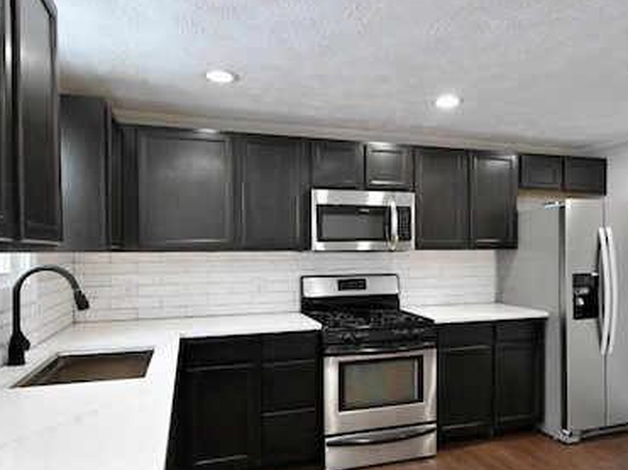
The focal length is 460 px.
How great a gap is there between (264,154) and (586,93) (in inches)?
80.3

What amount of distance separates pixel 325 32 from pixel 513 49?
873 mm

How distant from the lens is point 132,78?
268 cm

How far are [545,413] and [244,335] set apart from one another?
2.35m

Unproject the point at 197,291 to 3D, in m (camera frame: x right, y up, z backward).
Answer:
(-0.82, -0.42, -3.38)

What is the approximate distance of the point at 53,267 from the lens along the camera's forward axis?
1.94 metres

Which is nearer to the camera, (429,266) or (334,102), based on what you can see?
(334,102)

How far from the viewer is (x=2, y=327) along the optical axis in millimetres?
1983

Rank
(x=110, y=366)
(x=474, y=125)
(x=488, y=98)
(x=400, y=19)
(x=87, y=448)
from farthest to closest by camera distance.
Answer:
(x=474, y=125)
(x=488, y=98)
(x=110, y=366)
(x=400, y=19)
(x=87, y=448)

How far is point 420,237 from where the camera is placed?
348 cm

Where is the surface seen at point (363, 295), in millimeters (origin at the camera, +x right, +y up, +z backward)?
(394, -477, -3547)

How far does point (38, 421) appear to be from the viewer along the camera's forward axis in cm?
131

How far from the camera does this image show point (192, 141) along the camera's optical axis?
3136 millimetres

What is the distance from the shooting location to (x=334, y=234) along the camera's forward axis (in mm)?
3273

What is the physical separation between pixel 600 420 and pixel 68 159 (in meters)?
3.81

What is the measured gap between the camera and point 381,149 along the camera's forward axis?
3427 millimetres

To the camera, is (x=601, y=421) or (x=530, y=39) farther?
(x=601, y=421)

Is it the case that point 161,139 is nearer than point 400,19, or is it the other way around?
point 400,19

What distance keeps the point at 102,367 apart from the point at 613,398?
134 inches

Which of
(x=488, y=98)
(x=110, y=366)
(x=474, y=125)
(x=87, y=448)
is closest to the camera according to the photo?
(x=87, y=448)

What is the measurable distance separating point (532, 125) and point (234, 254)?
2.41 m

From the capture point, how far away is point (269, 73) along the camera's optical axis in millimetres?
2538

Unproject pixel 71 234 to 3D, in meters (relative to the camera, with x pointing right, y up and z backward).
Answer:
(-1.20, -0.01, -2.45)
